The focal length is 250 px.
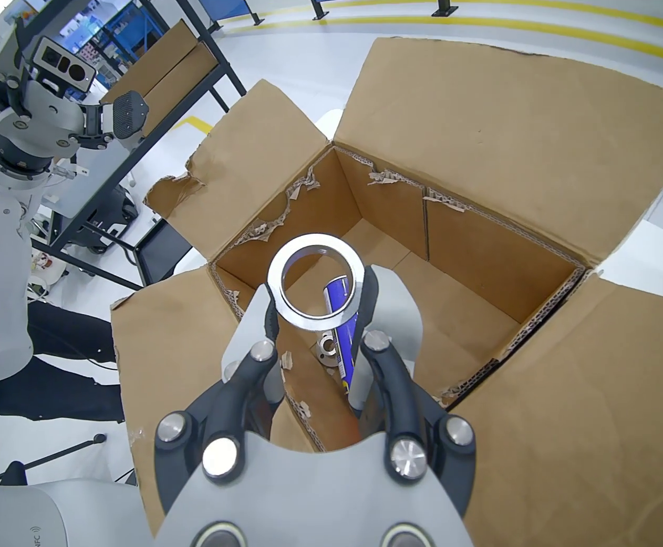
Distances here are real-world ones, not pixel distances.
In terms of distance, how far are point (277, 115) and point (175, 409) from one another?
0.353 m

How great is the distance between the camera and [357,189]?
380 millimetres

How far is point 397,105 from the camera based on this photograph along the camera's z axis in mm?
271

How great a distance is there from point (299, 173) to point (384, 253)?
186 mm

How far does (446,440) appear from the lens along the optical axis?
0.067m

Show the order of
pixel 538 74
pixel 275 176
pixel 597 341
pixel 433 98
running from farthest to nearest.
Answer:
1. pixel 275 176
2. pixel 433 98
3. pixel 538 74
4. pixel 597 341

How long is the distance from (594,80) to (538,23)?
2.037 m

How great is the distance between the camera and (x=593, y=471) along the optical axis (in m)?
0.109

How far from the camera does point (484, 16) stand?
4.913ft

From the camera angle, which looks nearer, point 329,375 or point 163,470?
point 163,470

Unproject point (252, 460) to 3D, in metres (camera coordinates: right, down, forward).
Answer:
(-0.019, 0.045, 0.060)

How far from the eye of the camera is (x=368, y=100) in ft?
0.977

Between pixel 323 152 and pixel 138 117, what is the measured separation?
215mm

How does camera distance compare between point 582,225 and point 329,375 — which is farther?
point 329,375

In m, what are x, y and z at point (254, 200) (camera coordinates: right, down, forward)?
(-0.103, -0.094, 0.338)

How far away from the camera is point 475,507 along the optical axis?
0.131 metres

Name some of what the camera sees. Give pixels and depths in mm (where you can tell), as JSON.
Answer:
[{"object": "shiny metal ring", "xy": [316, 289]}, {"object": "black frame rack", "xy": [182, 106], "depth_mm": 660}, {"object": "small metal flange", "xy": [325, 347], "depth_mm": 382}]

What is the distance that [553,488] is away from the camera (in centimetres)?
11.6
